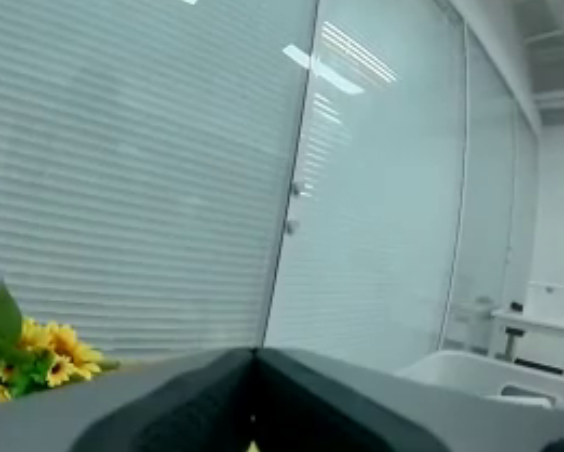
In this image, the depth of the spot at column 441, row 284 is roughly 1328 mm.
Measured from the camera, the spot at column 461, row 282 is 1462 mm away.
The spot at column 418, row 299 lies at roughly 1210 mm from the camera.
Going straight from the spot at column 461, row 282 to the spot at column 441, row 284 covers 218 mm.
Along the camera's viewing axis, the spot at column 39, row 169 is 448 mm out.
